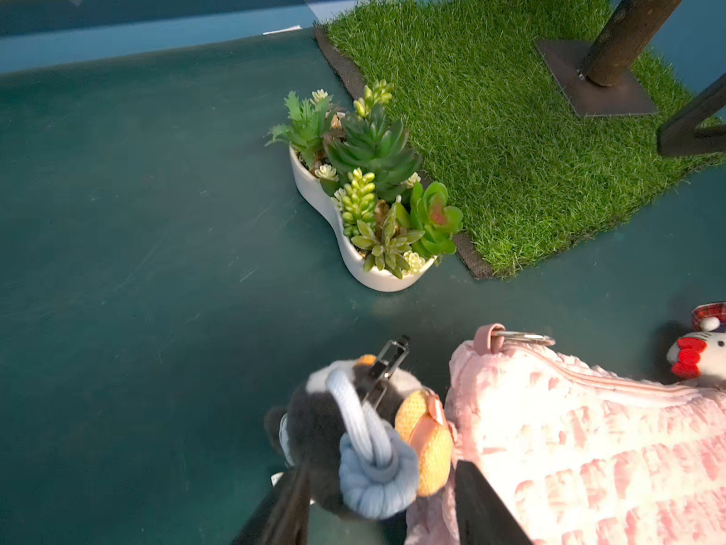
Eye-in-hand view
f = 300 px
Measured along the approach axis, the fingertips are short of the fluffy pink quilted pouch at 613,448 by 5.6 cm.
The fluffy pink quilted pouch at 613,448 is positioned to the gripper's right.
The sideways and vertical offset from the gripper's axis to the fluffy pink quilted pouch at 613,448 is 13.3 cm to the right and 6.5 cm down.
